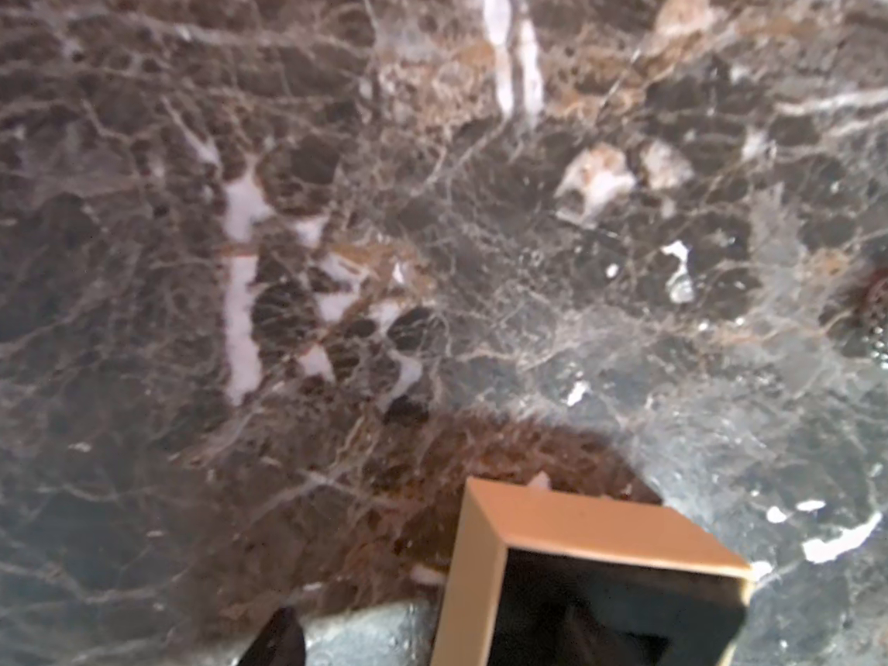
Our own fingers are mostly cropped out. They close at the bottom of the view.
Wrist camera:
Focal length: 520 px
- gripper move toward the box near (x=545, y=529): Right: 0.8 inches, up: 0.7 inches, forward: 0.2 inches
